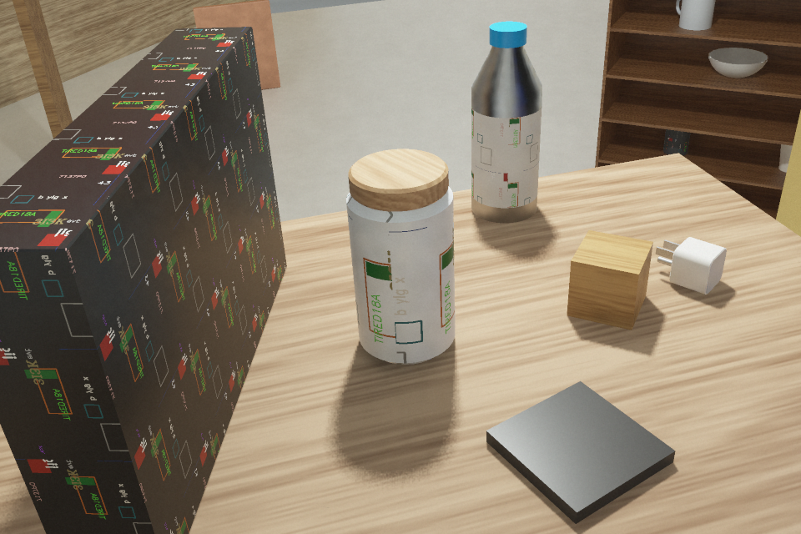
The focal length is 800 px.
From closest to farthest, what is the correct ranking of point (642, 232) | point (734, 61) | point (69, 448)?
point (69, 448) < point (642, 232) < point (734, 61)

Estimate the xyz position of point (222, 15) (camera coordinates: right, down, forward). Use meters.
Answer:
(-0.767, -1.083, 3.452)

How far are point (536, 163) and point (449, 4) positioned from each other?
4381mm

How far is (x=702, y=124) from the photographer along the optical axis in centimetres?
236.9

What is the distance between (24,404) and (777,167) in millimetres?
2467

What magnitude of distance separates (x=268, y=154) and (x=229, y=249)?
0.395 ft

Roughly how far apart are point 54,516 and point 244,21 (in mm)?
3366

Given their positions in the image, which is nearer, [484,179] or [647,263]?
[647,263]

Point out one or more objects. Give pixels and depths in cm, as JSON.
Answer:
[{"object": "tile", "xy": [579, 450], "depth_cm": 45.7}, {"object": "charger", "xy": [693, 264], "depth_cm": 58.8}]

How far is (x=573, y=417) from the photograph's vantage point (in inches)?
18.91

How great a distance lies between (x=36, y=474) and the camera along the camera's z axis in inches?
14.49

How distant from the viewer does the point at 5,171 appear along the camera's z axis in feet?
9.924

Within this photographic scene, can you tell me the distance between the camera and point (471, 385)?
0.524m

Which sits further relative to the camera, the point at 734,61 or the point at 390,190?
the point at 734,61

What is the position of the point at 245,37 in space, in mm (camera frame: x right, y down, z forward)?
(-104, -155, 540)

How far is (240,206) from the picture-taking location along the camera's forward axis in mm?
528

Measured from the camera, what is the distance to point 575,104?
3324 mm

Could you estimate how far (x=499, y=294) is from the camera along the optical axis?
2.003 feet
